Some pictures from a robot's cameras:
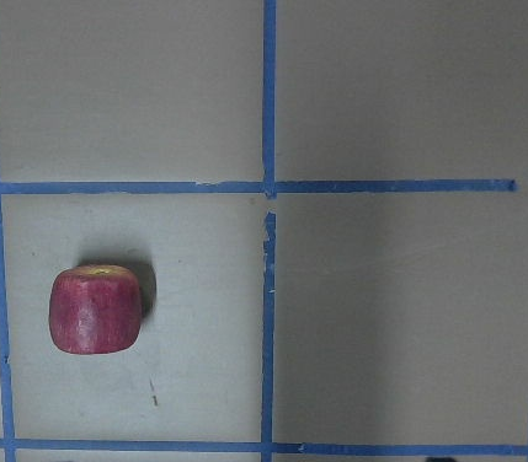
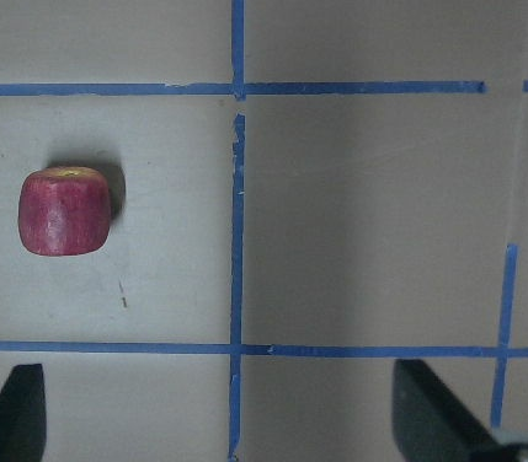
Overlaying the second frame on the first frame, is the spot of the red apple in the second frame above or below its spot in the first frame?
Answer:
Above
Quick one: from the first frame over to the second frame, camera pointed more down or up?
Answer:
Down
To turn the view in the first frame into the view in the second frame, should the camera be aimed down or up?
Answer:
Down
